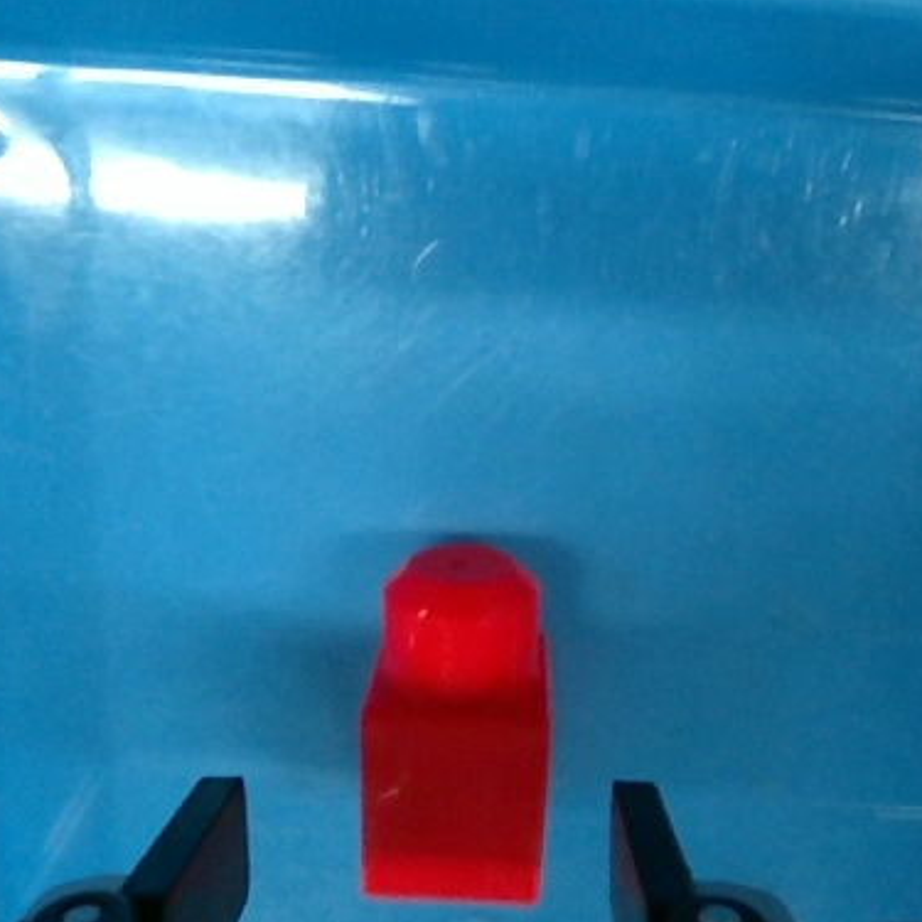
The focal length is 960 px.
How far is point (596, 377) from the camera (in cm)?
16.6
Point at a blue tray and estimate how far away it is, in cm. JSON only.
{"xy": [775, 269], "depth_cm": 15.9}
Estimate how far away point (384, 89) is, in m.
0.15
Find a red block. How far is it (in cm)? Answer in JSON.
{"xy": [458, 694], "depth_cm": 15.6}
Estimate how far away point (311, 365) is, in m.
0.17
